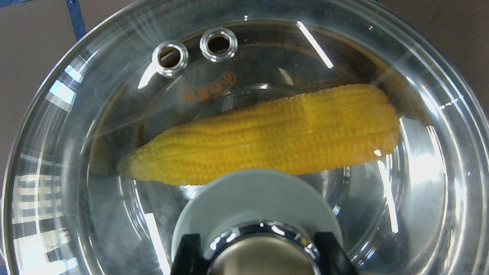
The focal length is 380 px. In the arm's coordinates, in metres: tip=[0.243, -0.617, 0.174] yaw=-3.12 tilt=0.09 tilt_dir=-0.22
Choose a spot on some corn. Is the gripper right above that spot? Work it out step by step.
Corn: pixel (342, 126)
Spot straight below the gripper: (257, 253)
Error right in the picture ≈ 0.050 m
Error up in the picture ≈ 0.046 m
Picture right, in the arm's axes = (cos(yaw), sin(yaw)) = (cos(-3.12), sin(-3.12)) = (-1.000, -0.022)
Picture up, in the arm's axes = (-sin(yaw), cos(yaw)) = (0.022, -1.000)
Move = error right * picture right + error up * picture up = 0.050 * (-1.000, -0.022) + 0.046 * (0.022, -1.000) = (-0.049, -0.047) m
New position = tip + move = (0.243, -0.617) + (-0.049, -0.047) = (0.194, -0.664) m
Distance to move = sqrt((-0.049)^2 + (-0.047)^2) = 0.068 m
Lined up (within 0.02 m)? 0.068 >= 0.02, so no
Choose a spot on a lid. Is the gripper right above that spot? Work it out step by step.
Lid: pixel (221, 71)
Spot straight below the gripper: (257, 253)
Error right in the picture ≈ -0.024 m
Error up in the picture ≈ 0.081 m
Picture right, in the arm's axes = (cos(yaw), sin(yaw)) = (cos(-3.12), sin(-3.12)) = (-1.000, -0.022)
Picture up, in the arm's axes = (-sin(yaw), cos(yaw)) = (0.022, -1.000)
Move = error right * picture right + error up * picture up = -0.024 * (-1.000, -0.022) + 0.081 * (0.022, -1.000) = (0.026, -0.080) m
New position = tip + move = (0.243, -0.617) + (0.026, -0.080) = (0.269, -0.697) m
Distance to move = sqrt(0.026^2 + (-0.080)^2) = 0.084 m
Lined up (within 0.02 m)? 0.084 >= 0.02, so no
